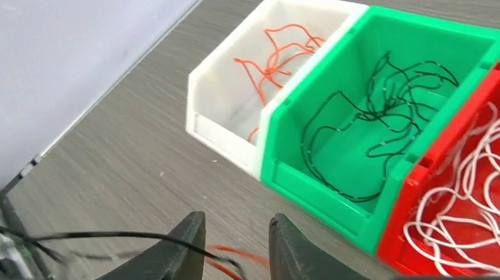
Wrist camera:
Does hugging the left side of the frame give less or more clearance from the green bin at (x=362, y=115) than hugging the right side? more
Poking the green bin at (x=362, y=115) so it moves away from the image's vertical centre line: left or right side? left
